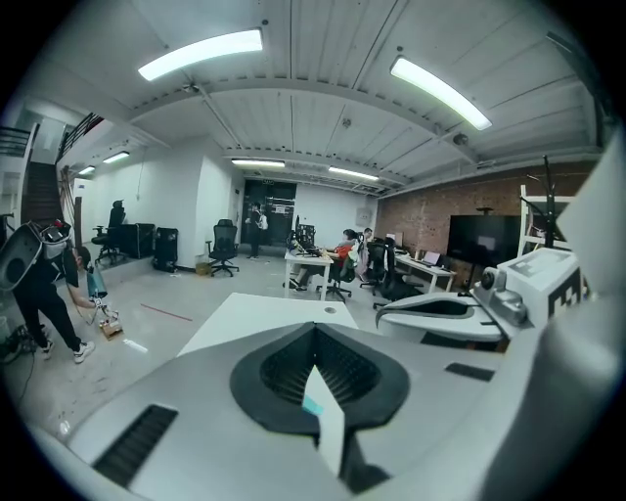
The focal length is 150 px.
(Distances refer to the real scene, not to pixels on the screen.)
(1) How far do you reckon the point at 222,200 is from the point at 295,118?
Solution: Around 2.675 m, point to point.
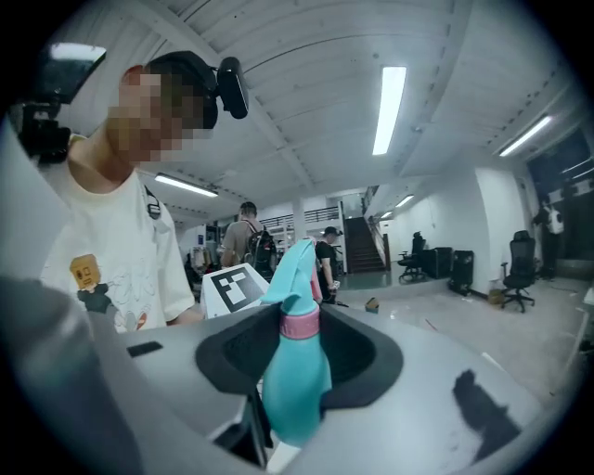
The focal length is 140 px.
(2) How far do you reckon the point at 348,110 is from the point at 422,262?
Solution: Around 3.759 m, point to point.
